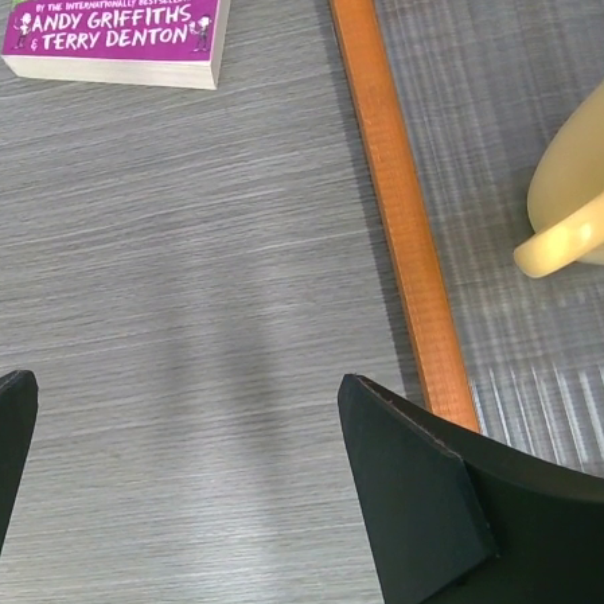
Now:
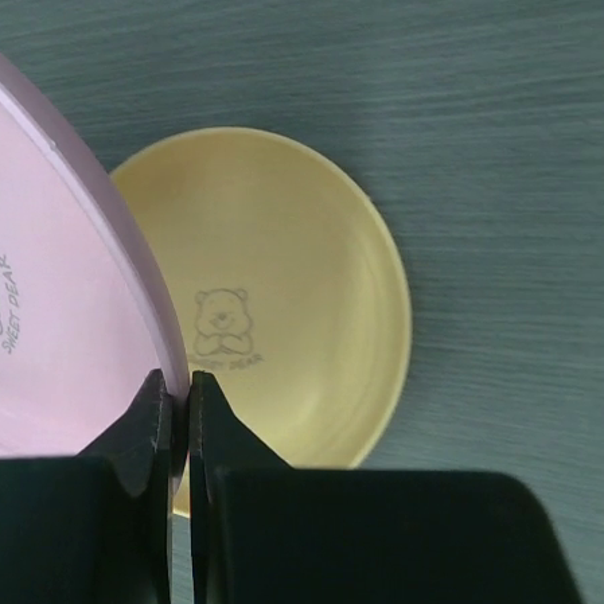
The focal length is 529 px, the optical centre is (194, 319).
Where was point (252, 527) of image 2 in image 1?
on the gripper
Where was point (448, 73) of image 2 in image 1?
[95, 215]
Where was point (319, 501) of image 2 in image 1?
on the gripper
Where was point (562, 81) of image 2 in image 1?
[168, 215]
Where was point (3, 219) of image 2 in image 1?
out of view
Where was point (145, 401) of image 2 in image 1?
on the gripper
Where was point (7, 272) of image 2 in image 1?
out of view
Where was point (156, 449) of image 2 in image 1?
on the gripper
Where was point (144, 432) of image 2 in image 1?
on the gripper
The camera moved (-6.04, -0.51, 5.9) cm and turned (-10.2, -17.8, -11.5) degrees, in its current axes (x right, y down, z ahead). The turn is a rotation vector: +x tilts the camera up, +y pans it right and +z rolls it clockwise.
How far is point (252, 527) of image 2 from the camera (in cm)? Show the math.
Same point in image 1: it moves with the camera, so can't triangulate
Depth ≈ 3.8 cm
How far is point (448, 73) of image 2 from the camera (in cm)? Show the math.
Same point in image 1: (95, 215)
Lens distortion: small
With the camera's turn undone = (95, 215) rotated by (10.2, 17.8, 11.5) degrees = (293, 111)
Parallax in x = 293 − 448 = -155 px
Pixels from centre = 293 − 194 = 99 px
Depth = (focal length × move right − pixels from centre × move ahead) / parallax = (529 × (-6.04) − 99 × 5.9) / (-155) = (-3195.16 − 584.1) / (-155) = -3779.26 / (-155) = 24.4 cm
